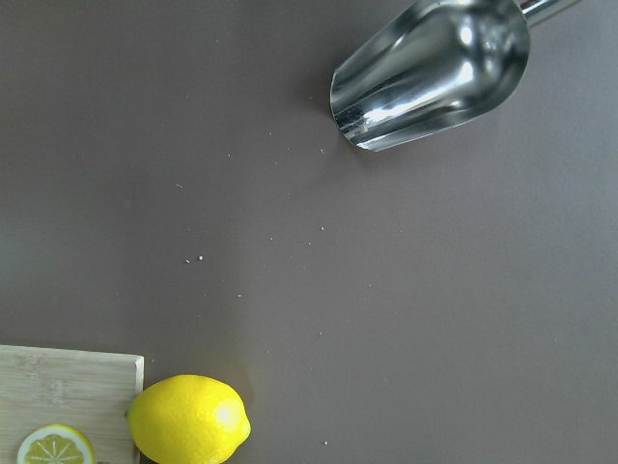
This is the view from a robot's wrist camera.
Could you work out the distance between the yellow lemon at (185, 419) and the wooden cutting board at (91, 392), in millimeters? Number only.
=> 99
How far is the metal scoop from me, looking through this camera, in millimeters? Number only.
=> 334
